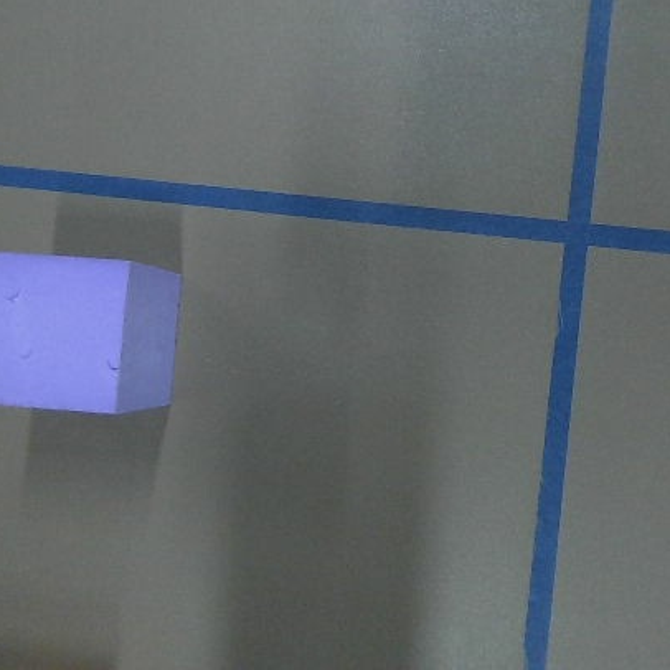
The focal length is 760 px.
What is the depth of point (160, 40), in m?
0.376
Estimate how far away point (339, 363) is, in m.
0.351
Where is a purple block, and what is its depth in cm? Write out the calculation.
Location: (75, 335)
Opposite edges: (69, 409), (82, 258)
Size in the image = sqrt((82 - 69)^2 + (409 - 258)^2) = 152 px
True size: about 6.0 cm
Distance = focal length * true size / size in the image = 760 * 6.0 / 152 = 30.0 cm
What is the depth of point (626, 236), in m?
0.343
